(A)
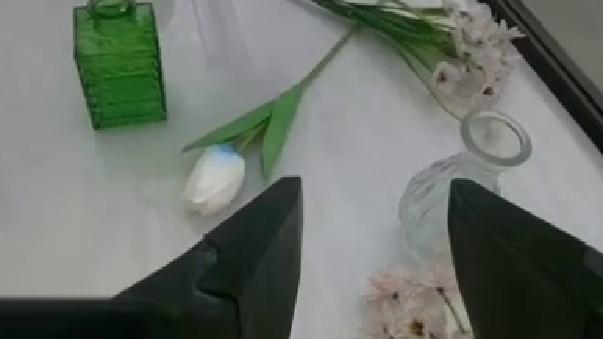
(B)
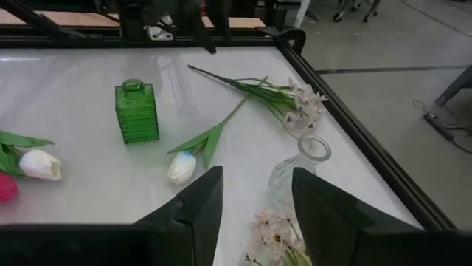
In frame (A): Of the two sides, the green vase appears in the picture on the left.
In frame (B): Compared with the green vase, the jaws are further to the right in the image.
